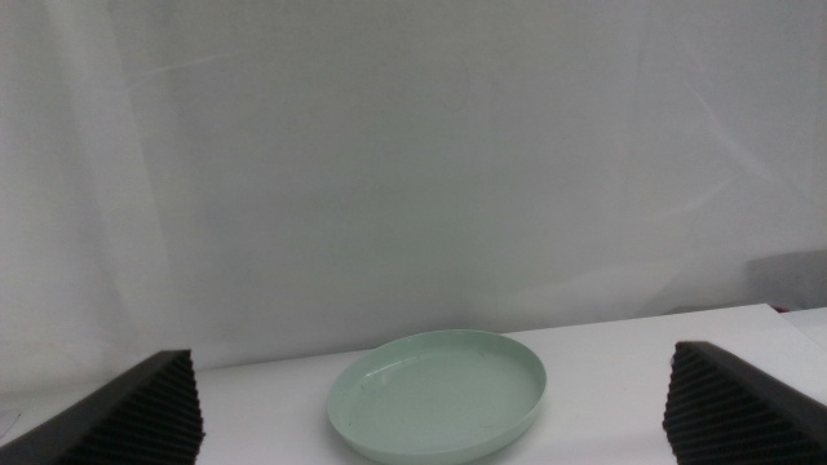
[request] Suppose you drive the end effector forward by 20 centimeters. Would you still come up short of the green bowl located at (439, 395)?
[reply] yes
